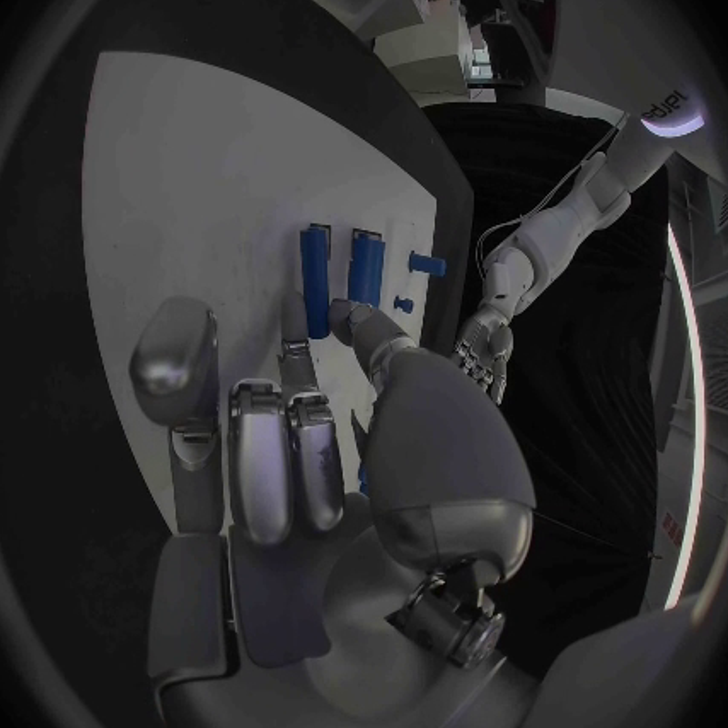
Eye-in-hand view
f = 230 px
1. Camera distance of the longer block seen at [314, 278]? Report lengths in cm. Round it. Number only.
13
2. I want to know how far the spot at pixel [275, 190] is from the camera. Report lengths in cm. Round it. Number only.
11
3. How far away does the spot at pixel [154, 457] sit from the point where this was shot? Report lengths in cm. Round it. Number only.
8
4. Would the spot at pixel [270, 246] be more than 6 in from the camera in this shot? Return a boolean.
false
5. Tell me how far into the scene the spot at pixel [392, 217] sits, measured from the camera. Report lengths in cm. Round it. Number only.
22
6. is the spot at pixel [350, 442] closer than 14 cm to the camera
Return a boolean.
false
